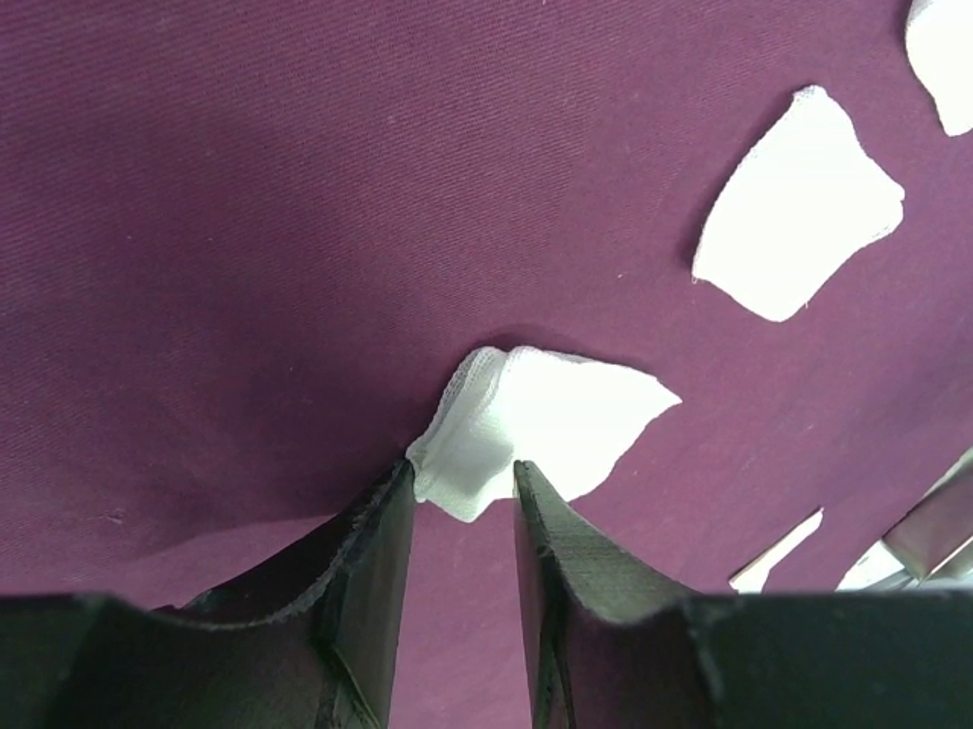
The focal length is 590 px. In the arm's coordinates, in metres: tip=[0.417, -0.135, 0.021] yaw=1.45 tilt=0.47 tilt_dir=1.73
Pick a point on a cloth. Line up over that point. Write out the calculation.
Cloth: pixel (566, 413)
Going straight down, the gripper lands at: (460, 462)
Gap right in the picture ~ 0.029 m
Gap up in the picture ~ 0.007 m
Picture right, in the arm's axes = (cos(yaw), sin(yaw)) = (cos(1.45), sin(1.45)) = (0.121, 0.993)
Picture up, in the arm's axes = (-sin(yaw), cos(yaw)) = (-0.993, 0.121)
Move = gap right * picture right + gap up * picture up = 0.029 * (0.121, 0.993) + 0.007 * (-0.993, 0.121) = (-0.003, 0.030) m
Target = tip + move = (0.417, -0.135) + (-0.003, 0.030) = (0.414, -0.105) m
Length of the move = sqrt((-0.003)**2 + 0.030**2) = 0.030 m
Lined up before moving (within 0.02 m)? 0.030 >= 0.02, so no
